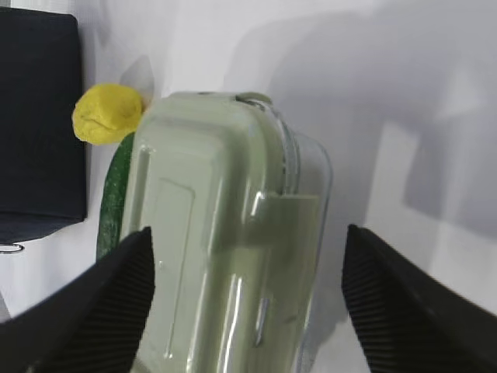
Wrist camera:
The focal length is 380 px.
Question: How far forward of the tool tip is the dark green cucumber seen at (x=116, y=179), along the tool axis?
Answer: Around 13.7 centimetres forward.

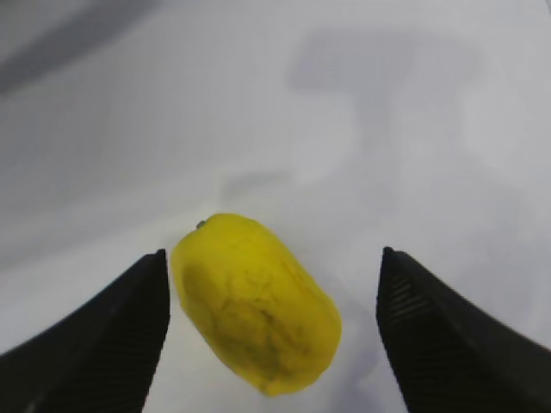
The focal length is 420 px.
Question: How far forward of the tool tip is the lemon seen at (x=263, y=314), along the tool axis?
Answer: Around 0.8 centimetres forward.

